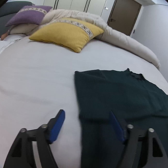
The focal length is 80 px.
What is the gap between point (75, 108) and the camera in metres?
0.166

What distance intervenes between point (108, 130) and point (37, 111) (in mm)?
151

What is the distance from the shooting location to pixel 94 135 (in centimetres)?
12.4

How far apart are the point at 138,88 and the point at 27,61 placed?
44.1 centimetres

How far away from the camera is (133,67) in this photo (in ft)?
1.298

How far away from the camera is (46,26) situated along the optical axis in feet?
1.340

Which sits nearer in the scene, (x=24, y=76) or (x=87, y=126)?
(x=87, y=126)

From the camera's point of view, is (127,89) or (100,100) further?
(127,89)

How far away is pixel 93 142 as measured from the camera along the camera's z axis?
0.115 metres

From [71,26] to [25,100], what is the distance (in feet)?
1.484

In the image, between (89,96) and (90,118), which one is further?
(89,96)

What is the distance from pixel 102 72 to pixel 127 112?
15.1 centimetres

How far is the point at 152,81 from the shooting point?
1.136ft

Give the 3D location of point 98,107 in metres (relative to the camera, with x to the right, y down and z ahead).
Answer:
(0.032, 0.051, 0.167)

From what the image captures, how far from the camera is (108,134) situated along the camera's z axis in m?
0.128

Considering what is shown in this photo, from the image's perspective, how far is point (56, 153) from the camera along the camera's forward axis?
92 millimetres

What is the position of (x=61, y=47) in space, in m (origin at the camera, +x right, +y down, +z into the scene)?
(-0.119, -0.190, 0.370)
